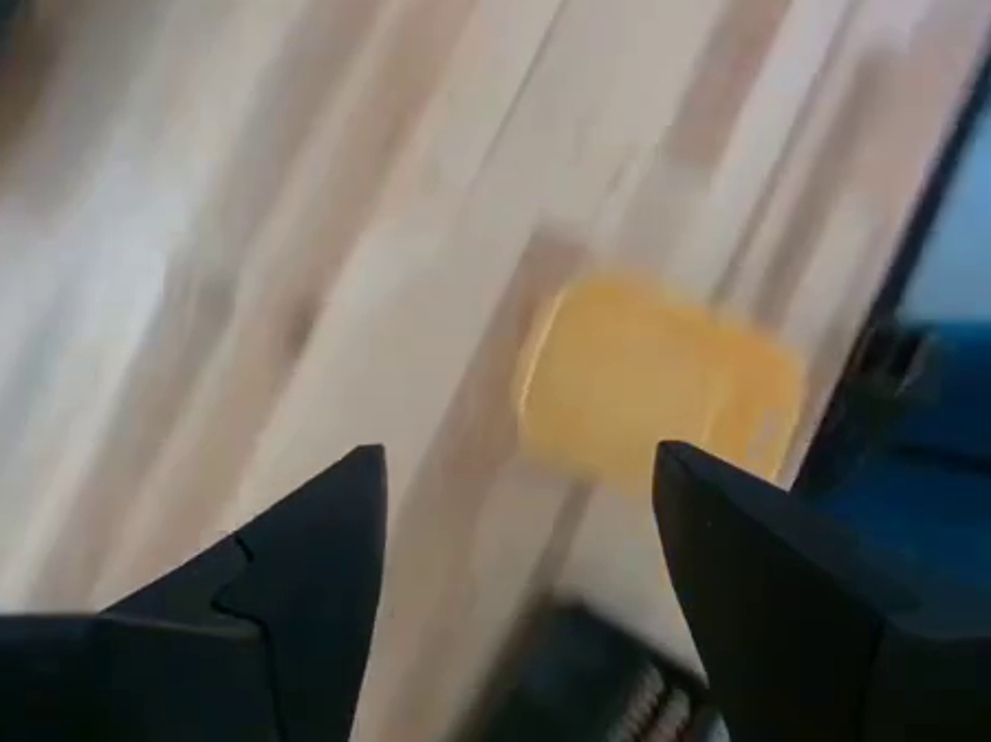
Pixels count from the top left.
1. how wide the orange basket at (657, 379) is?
160 millimetres
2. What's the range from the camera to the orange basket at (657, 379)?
446 millimetres
